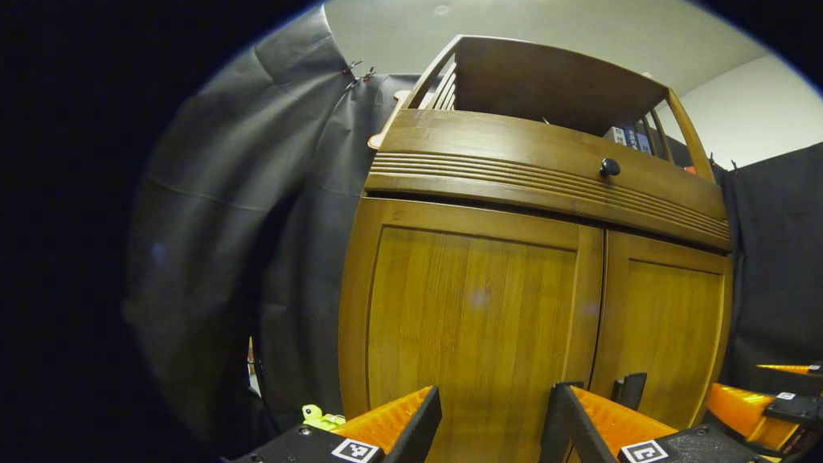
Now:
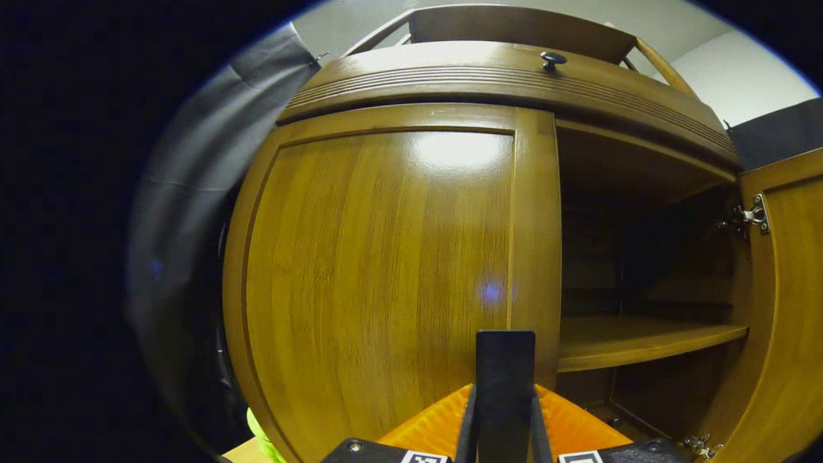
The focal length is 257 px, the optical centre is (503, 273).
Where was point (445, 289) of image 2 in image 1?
[531, 358]
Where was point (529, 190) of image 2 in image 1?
[583, 298]
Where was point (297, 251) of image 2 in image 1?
[423, 329]
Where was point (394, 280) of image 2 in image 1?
[500, 353]
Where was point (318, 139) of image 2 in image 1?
[425, 232]
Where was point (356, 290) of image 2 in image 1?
[474, 358]
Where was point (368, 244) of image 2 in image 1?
[483, 330]
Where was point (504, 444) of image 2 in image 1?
[557, 440]
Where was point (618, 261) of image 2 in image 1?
hidden
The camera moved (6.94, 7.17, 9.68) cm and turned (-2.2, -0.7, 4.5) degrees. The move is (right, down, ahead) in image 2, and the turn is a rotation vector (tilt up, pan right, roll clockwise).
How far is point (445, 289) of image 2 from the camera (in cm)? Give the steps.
Same point in image 1: (531, 358)
Lens distortion: too large to triangulate
Estimated depth ~ 14.3 cm
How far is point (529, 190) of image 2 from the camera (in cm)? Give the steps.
Same point in image 1: (583, 298)
Lens distortion: too large to triangulate
Estimated depth ~ 15.3 cm
